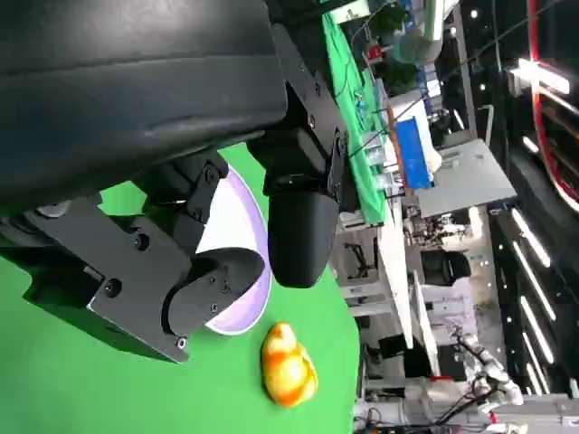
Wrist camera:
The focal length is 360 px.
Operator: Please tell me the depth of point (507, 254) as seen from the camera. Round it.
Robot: Close to 377 cm.
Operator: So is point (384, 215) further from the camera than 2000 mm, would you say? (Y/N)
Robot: N
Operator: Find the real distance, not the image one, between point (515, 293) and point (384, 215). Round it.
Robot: Around 324 cm, point to point.
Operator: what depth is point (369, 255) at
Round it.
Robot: The depth is 379 cm.
